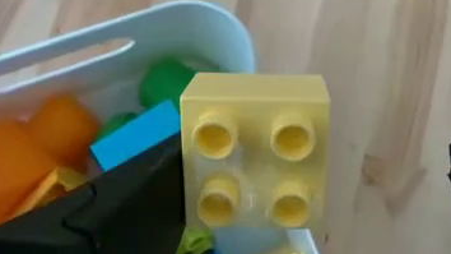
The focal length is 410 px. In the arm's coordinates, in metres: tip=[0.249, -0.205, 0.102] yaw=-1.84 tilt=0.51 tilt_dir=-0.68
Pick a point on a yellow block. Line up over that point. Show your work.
Yellow block: at (254, 152)
Where the gripper would land: (256, 133)
Error right in the picture ≈ -0.021 m
Error up in the picture ≈ 0.000 m
Picture right, in the arm's axes = (cos(yaw), sin(yaw)) = (cos(-1.84), sin(-1.84)) = (-0.266, -0.964)
Picture up, in the arm's axes = (-sin(yaw), cos(yaw)) = (0.964, -0.266)
Move = error right * picture right + error up * picture up = -0.021 * (-0.266, -0.964) + 0.000 * (0.964, -0.266) = (0.006, 0.020) m
Target = tip + move = (0.249, -0.205) + (0.006, 0.020) = (0.255, -0.185) m
Length of the move = sqrt(0.006^2 + 0.020^2) = 0.021 m
Lined up already (within 0.02 m)? 0.021 >= 0.02, so no
